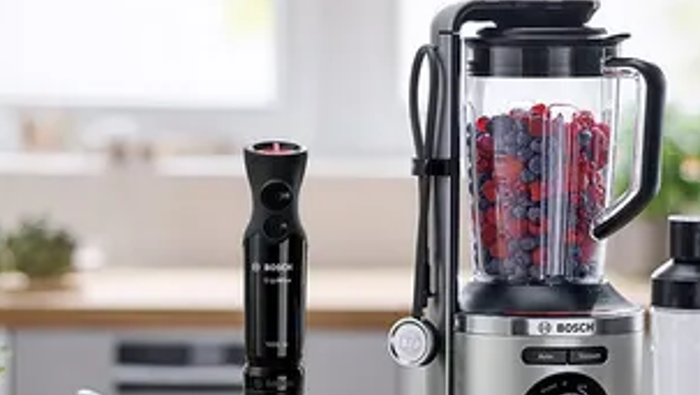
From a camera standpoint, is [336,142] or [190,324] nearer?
[190,324]

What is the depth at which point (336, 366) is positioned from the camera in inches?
150

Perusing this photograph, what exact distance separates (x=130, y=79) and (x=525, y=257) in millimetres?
2663

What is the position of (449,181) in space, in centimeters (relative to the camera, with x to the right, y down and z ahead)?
(9, -2, 205)

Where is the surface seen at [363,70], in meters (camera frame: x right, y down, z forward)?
(0.03, -0.27, 4.63)

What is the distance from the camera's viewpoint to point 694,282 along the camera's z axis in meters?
2.16

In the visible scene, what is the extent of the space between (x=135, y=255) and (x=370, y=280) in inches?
22.4

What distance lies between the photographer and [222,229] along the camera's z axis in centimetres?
454

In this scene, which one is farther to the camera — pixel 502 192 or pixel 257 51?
pixel 257 51

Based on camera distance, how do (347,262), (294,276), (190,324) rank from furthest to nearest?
(347,262) > (190,324) > (294,276)

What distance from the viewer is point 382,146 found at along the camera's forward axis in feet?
15.3

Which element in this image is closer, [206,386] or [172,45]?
[206,386]

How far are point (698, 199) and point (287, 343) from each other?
2.36 m

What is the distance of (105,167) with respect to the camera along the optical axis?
4.53m

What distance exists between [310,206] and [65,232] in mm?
686

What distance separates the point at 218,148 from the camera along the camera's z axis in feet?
15.1

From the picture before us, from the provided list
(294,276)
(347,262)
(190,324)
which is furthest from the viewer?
(347,262)

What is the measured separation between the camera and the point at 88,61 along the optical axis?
4.64 meters

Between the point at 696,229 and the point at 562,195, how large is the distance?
16cm

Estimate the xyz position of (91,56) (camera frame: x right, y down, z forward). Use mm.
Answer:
(-551, -300, 4638)

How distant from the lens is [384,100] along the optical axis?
4635mm

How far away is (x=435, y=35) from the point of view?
209 cm

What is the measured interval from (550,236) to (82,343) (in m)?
1.88
